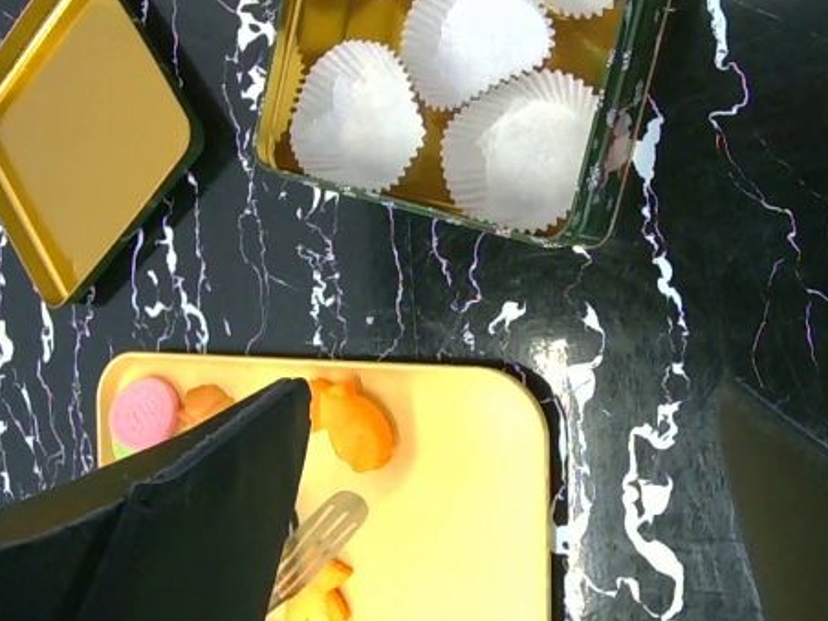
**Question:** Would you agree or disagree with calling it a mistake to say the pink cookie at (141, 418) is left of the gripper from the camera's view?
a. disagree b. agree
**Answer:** a.

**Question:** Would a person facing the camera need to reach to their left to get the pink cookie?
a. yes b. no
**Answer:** b.

